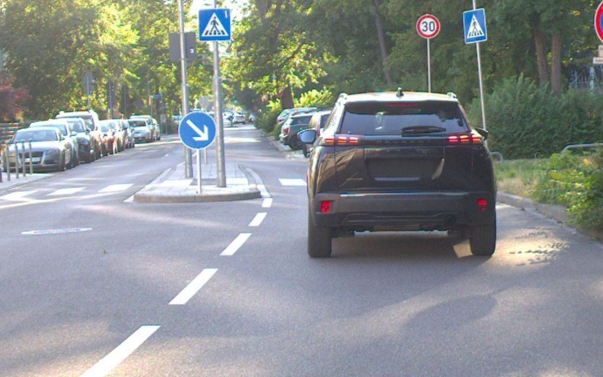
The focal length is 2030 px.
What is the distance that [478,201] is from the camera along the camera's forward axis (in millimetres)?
17999

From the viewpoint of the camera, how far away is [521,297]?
15.1 meters

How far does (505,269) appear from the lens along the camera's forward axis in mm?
17536

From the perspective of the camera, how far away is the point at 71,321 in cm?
1389

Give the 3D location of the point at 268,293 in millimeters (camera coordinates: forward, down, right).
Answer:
(15711, 807, -255)

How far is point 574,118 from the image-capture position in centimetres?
5050

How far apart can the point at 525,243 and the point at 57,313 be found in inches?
285

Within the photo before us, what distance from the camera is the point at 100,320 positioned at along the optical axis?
45.5ft

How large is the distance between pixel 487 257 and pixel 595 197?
10.5 ft

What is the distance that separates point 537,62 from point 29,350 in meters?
48.3

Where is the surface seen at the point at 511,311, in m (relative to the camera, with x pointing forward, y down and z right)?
(14.24, 0.85, 1.48)

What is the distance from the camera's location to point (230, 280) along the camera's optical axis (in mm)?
16779

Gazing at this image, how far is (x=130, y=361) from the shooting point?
11735 millimetres

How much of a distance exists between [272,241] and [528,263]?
375cm

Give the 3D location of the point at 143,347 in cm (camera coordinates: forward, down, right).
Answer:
(1236, 96, -96)

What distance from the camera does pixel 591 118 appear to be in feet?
165
